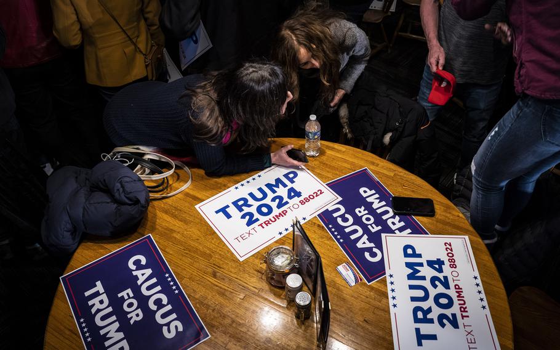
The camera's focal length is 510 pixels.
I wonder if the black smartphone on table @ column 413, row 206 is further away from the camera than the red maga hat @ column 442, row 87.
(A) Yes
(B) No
B
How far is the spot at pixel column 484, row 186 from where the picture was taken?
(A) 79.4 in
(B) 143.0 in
A
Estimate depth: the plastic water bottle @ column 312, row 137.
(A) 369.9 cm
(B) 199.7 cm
B
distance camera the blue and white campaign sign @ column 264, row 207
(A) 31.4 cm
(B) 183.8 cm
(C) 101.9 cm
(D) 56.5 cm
B
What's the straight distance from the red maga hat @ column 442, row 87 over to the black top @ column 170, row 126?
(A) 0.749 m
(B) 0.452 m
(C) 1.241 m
C
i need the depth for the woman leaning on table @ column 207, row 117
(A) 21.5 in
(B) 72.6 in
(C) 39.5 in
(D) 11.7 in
B
